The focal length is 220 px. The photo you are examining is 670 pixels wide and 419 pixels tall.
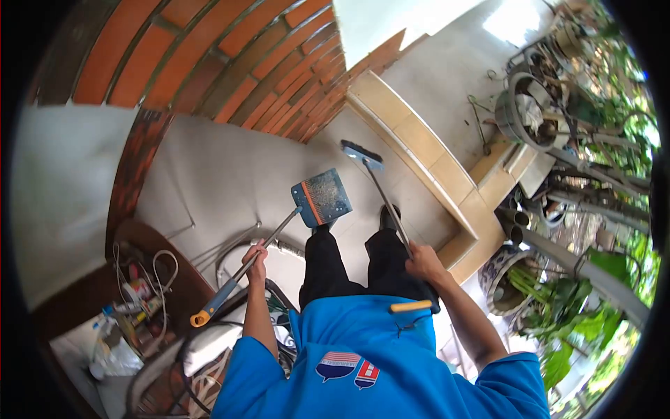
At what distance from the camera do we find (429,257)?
0.444 m

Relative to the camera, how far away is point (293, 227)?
48.14 inches

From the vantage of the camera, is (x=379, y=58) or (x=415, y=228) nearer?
(x=379, y=58)

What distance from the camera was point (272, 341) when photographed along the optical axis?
1.304 ft

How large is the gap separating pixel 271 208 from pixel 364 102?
79.6 cm

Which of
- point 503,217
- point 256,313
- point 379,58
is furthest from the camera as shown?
point 503,217

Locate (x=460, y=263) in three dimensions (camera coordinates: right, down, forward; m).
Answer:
(0.666, 0.334, 1.002)

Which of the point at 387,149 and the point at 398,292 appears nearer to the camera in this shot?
the point at 398,292

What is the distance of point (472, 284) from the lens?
1307 mm

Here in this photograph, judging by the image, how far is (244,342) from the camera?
0.312 m

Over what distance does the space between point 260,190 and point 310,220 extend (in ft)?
1.312

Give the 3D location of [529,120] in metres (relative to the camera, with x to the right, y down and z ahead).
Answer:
(0.777, -0.334, 0.564)

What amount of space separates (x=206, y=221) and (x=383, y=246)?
3.894 feet

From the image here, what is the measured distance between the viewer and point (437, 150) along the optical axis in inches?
35.83

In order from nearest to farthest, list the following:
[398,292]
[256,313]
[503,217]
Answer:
1. [256,313]
2. [398,292]
3. [503,217]

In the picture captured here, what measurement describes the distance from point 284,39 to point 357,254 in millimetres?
1182

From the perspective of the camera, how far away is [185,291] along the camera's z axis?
607 millimetres

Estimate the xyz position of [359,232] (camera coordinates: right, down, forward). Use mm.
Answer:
(125, 178, 1252)

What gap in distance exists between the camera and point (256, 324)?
0.412m

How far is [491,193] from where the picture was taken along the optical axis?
35.68 inches

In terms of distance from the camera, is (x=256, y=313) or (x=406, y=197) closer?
(x=256, y=313)

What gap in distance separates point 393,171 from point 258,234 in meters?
0.855

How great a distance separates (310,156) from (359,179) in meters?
0.301
